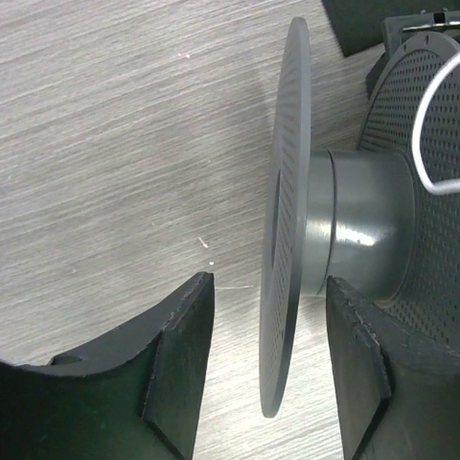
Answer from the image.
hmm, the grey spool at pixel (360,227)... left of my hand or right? Right.
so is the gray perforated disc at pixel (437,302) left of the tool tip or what No.
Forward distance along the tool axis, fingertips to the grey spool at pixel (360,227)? ~4.1 cm.
